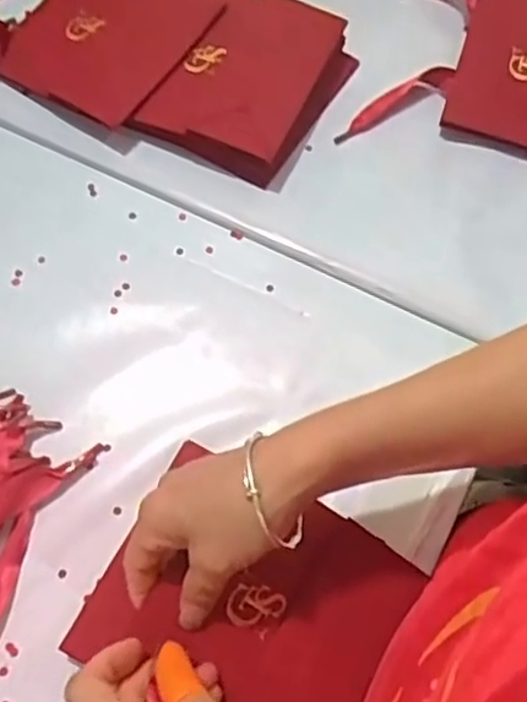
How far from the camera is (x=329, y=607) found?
403 mm

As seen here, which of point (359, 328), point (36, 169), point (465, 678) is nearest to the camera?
point (465, 678)

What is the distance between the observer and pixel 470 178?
548mm

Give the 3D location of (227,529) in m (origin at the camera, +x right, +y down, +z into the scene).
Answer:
(-0.017, 0.083, 0.340)

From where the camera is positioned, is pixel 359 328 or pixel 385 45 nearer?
pixel 359 328

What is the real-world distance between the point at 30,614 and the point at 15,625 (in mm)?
10

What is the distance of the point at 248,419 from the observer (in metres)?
0.49

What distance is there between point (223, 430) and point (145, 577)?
0.423ft

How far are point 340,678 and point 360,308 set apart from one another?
0.781 ft

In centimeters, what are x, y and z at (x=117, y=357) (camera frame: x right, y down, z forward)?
(-9.9, 0.4, 50.1)

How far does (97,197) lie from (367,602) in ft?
1.12

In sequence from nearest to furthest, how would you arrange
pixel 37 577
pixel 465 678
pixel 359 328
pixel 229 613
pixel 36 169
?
pixel 465 678 < pixel 229 613 < pixel 37 577 < pixel 359 328 < pixel 36 169

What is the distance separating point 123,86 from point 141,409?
0.25m

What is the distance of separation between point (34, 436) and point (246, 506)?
191 mm

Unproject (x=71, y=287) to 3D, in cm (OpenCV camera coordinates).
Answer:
(-13.3, -4.4, 52.0)

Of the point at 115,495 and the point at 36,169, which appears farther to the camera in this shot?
the point at 36,169

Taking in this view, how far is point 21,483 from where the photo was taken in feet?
1.48

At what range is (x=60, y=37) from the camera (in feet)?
1.94

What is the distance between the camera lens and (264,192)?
0.54 m

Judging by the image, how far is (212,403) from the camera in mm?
488

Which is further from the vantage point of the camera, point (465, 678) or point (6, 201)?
point (6, 201)

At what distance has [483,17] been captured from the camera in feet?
1.94

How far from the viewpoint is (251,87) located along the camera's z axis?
1.782 ft
